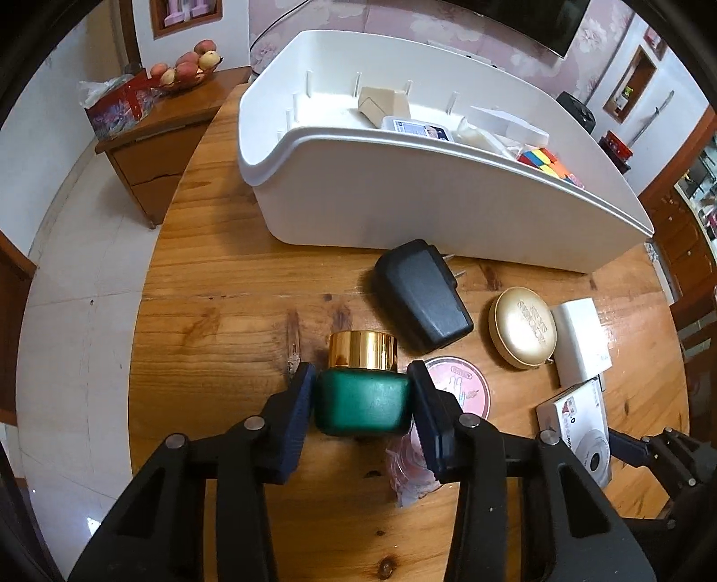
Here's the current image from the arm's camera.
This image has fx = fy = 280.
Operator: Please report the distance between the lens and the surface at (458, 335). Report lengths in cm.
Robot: About 13.0cm
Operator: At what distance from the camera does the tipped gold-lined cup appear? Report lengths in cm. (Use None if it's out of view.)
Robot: None
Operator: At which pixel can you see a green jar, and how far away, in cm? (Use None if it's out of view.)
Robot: (362, 405), 9.2cm
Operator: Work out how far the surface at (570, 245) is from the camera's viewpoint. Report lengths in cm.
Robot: About 14.7cm
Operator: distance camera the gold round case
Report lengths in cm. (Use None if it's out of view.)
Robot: About 14.1cm
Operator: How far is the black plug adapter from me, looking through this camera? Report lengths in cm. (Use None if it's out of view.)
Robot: About 13.2cm
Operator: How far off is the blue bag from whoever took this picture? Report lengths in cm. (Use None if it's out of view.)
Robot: None
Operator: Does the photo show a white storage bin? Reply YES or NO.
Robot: YES
